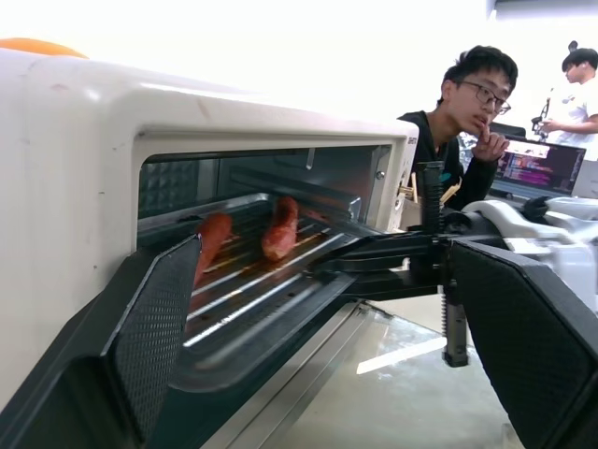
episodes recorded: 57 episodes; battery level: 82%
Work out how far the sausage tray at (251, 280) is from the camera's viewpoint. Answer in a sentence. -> Relative to the camera, the sausage tray at (251, 280) sits at a depth of 22.0 cm.
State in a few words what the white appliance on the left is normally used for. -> Baking or toasting food
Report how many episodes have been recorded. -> 57 episodes
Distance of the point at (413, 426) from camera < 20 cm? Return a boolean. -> False
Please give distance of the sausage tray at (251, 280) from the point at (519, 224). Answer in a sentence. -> distance from the sausage tray at (251, 280) to the point at (519, 224) is roughly 14.9 cm
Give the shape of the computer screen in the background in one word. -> Rectangular
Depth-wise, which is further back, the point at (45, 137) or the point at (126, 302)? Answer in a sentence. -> Between the point at (45, 137) and the point at (126, 302), the object deeper in the scene is the point at (45, 137).
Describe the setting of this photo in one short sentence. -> It is a bright indoor room with people and a computer screen in the background.
